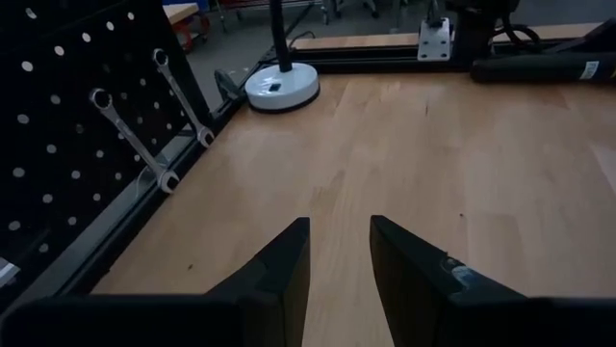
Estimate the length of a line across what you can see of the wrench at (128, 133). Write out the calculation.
Physical span ≈ 13.8 cm
Edge pixels: (92, 90), (173, 187)
Span in pixels = √((173 - 92)² + (187 - 90)²) = 126 px
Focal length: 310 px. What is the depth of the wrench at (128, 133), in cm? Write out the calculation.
Depth = focal length · physical span / span in pixels = 310 · 13.8 / 126 = 34.0 cm
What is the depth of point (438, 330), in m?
0.061
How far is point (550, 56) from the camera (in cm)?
43.0
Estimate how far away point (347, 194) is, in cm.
35.0
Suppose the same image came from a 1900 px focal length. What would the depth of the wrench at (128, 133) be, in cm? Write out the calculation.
Depth = focal length · physical span / span in pixels = 1900 · 13.8 / 126 = 208.1 cm
